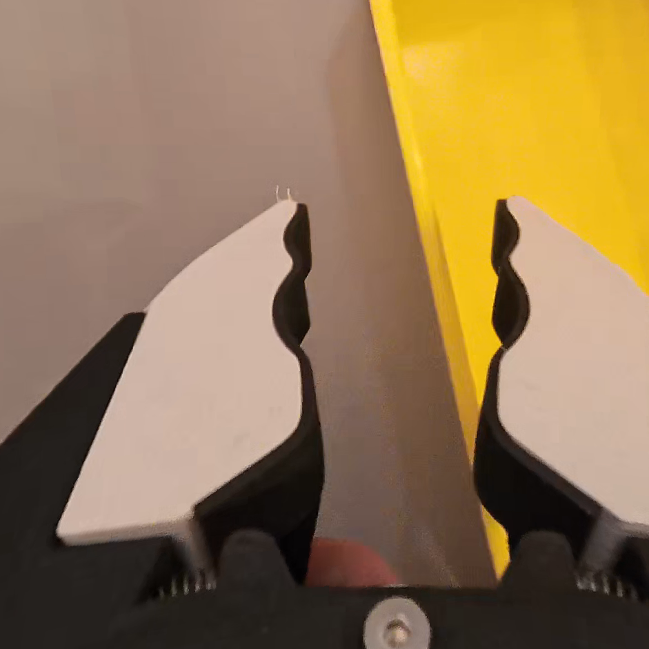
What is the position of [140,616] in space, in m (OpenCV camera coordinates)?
(-0.016, 0.025, 0.057)

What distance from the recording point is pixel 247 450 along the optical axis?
7.4cm

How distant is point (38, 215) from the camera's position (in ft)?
0.79

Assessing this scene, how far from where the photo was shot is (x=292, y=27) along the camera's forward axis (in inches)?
9.05

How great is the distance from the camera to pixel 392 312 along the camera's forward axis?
0.23m

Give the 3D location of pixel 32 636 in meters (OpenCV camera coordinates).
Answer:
(-0.026, 0.028, 0.061)

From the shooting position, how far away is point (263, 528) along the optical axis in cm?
7.7

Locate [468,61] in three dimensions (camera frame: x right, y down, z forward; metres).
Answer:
(0.064, -0.116, 0.222)

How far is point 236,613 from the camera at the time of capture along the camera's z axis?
56 mm

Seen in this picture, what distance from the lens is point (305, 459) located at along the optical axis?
0.249 ft

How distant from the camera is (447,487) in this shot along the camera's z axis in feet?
0.74

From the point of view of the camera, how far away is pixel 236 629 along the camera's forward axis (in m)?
0.06
